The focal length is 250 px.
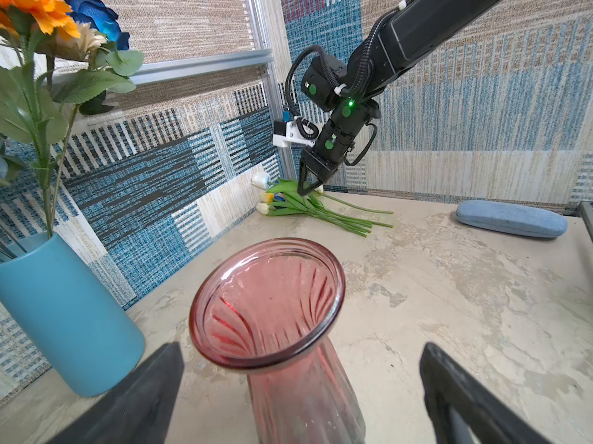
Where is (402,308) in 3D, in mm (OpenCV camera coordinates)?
(162, 123, 383)

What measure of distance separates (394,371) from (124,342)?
1.250 ft

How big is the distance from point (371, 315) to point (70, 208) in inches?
21.56

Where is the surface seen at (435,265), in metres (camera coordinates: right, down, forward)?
(0.245, 0.071, 0.439)

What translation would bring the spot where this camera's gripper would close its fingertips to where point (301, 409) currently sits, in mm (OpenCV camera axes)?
(4, 70, 77)

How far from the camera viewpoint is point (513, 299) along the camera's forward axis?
0.357m

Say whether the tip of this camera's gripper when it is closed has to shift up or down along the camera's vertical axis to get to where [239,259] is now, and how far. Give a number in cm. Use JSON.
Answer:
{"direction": "up", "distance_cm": 2.1}

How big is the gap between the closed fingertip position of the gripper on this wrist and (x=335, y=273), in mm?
71

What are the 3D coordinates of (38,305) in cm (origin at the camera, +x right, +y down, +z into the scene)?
(-30.2, 9.2, 29.6)

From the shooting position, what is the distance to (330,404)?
18.6cm

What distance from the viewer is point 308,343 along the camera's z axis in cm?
12.4

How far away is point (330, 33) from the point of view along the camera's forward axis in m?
0.605

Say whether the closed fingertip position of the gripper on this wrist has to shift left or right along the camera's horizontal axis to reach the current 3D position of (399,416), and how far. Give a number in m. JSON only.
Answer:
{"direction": "right", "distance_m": 0.112}

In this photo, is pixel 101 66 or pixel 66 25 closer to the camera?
pixel 66 25

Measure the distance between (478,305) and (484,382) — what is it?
0.109 m

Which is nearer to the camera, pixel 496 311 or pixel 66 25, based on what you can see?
pixel 66 25

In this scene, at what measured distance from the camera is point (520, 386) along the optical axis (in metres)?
0.274

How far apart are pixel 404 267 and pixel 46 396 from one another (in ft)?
1.964

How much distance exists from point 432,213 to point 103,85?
2.049 ft

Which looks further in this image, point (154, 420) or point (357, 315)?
point (357, 315)

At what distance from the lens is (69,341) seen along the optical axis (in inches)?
12.73

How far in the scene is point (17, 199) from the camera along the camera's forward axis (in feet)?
1.308

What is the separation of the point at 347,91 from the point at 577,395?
421 millimetres

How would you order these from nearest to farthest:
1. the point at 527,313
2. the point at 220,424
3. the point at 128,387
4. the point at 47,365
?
the point at 128,387, the point at 220,424, the point at 527,313, the point at 47,365

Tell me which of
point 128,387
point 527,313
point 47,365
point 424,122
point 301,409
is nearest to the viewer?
point 128,387

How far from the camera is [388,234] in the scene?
1.762ft

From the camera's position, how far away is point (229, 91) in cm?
67.5
